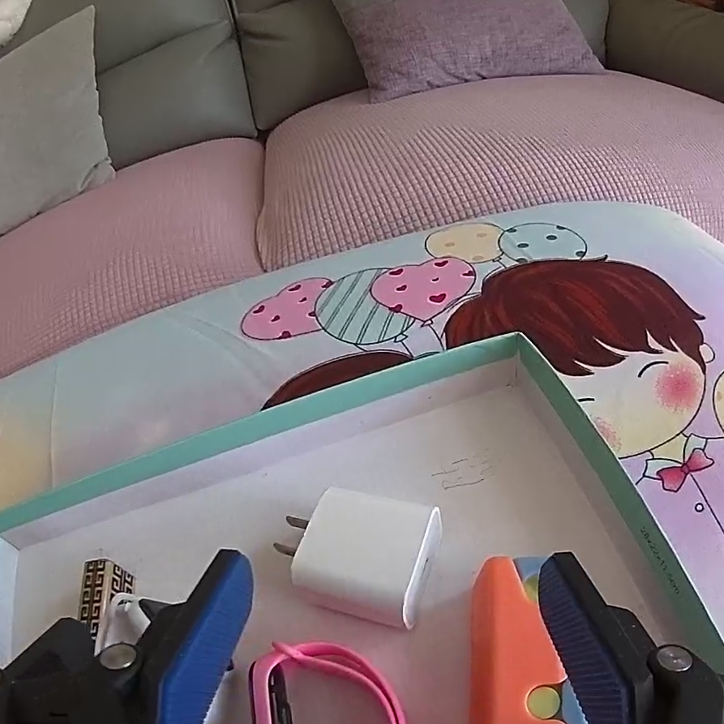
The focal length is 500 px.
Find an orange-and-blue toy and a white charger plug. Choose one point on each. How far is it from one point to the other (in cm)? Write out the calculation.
Orange-and-blue toy: pixel (528, 717), depth ~ 12.4 cm
White charger plug: pixel (362, 560), depth ~ 16.0 cm
Gap across the image ~ 6.4 cm
Depth gap = 16.0 - 12.4 = 3.6 cm
Distance = sqrt(gap across the image**2 + depth gap**2) = sqrt(6.4**2 + 3.6**2) = 7.3 cm
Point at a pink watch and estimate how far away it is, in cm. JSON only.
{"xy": [271, 714], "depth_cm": 13.6}
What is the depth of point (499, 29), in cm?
58.0
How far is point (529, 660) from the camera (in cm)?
13.4
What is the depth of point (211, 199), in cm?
50.5
